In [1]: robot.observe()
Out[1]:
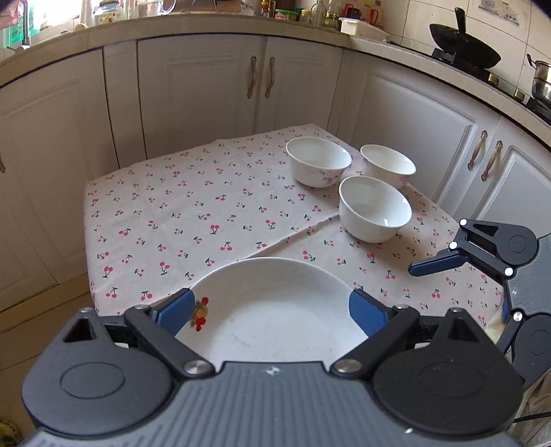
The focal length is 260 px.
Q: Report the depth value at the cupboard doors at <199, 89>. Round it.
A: approx. 0.62 meters
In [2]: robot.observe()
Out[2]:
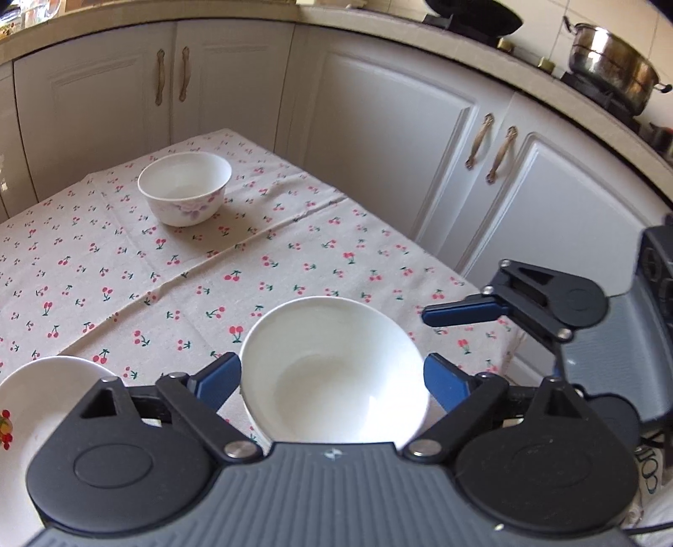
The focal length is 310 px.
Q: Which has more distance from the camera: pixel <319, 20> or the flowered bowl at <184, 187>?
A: pixel <319, 20>
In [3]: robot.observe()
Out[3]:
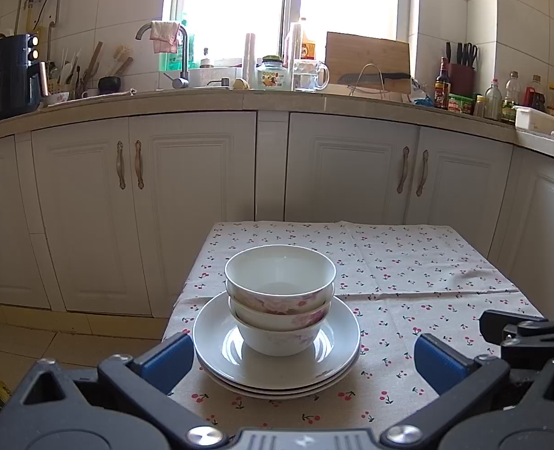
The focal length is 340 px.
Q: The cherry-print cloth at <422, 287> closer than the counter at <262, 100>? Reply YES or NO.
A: YES
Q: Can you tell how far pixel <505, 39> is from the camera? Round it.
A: approx. 0.98 meters
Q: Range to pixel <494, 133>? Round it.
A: approx. 0.85 meters
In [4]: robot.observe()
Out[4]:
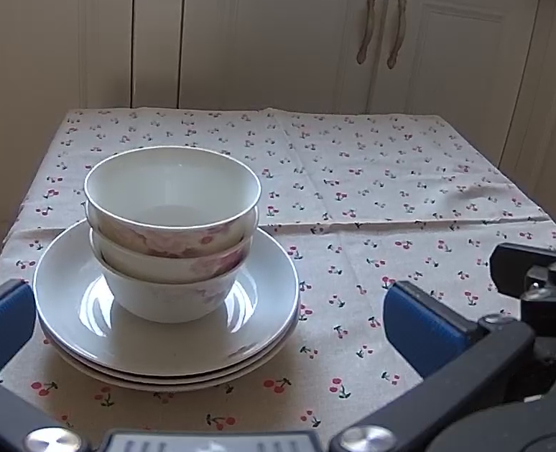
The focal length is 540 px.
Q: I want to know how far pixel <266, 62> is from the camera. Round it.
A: approx. 0.94 meters
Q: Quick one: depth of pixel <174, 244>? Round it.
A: approx. 0.29 meters
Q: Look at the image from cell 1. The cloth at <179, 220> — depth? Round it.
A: approx. 0.33 meters
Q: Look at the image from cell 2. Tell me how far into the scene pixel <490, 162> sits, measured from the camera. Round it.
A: approx. 0.58 meters
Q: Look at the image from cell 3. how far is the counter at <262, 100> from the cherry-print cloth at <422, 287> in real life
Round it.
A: approx. 0.59 meters
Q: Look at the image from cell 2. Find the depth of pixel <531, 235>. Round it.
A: approx. 0.58 meters
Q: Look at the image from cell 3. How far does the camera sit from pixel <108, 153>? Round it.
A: approx. 0.90 meters
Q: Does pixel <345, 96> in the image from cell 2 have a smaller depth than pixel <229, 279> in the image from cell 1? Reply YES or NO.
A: NO
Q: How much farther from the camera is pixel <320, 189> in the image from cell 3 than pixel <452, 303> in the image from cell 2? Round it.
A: 0.77 meters
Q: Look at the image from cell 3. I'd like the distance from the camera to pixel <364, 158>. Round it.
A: approx. 0.93 meters
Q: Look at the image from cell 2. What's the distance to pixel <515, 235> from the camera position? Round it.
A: approx. 0.61 meters
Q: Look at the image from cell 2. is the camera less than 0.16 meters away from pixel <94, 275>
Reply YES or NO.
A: NO
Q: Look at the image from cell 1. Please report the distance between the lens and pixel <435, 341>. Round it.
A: approx. 0.06 meters
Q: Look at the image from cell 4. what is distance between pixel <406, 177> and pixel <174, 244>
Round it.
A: approx. 0.39 meters
